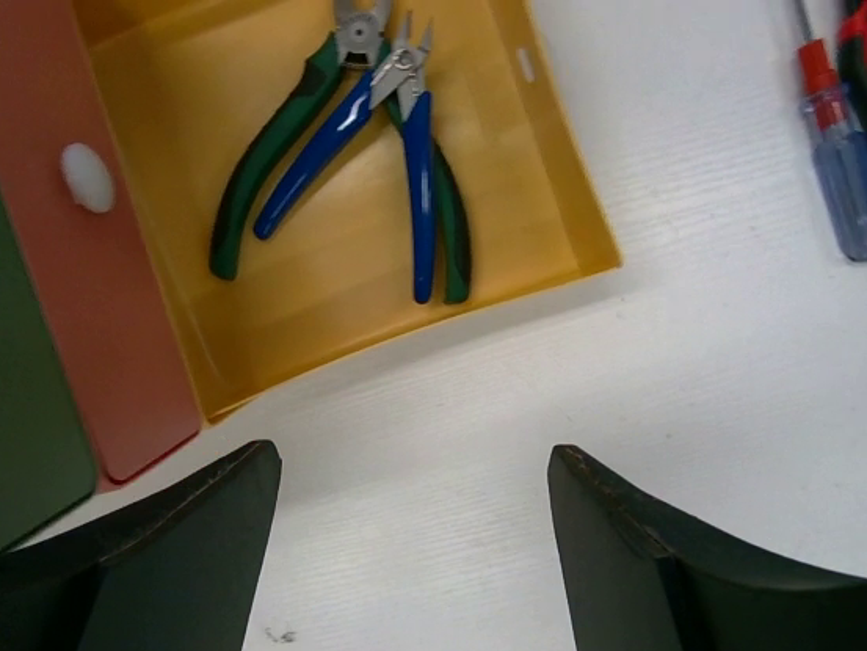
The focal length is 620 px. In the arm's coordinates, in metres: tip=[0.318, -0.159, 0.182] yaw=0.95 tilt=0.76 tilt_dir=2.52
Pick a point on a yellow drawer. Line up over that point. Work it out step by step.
Yellow drawer: at (331, 298)
Spot straight below the gripper: (422, 380)
Offset right in the image ≈ -0.045 m
Offset up in the image ≈ 0.041 m
Image right, in the arm's axes = (cos(yaw), sin(yaw)) = (cos(0.95), sin(0.95)) = (0.582, 0.813)
Image up, in the arm's axes = (-sin(yaw), cos(yaw)) = (-0.813, 0.582)
Move = offset right × image right + offset up × image up = -0.045 × (0.582, 0.813) + 0.041 × (-0.813, 0.582) = (-0.060, -0.013) m
Target = tip + move = (0.318, -0.159) + (-0.060, -0.013) = (0.258, -0.172) m
Distance to move = √((-0.060)² + (-0.013)²) = 0.061 m
Lined up before moving (within 0.02 m)? 0.061 ≥ 0.02, so no
